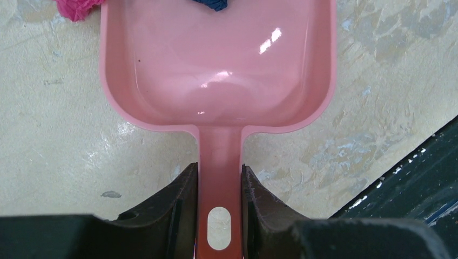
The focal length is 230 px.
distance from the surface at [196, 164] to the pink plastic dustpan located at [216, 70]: 7 centimetres
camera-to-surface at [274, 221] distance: 7 centimetres
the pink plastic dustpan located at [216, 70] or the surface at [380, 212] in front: the pink plastic dustpan located at [216, 70]
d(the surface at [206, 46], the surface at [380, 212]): 20 centimetres
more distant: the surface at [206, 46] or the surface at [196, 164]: the surface at [206, 46]
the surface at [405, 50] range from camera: 18 centimetres
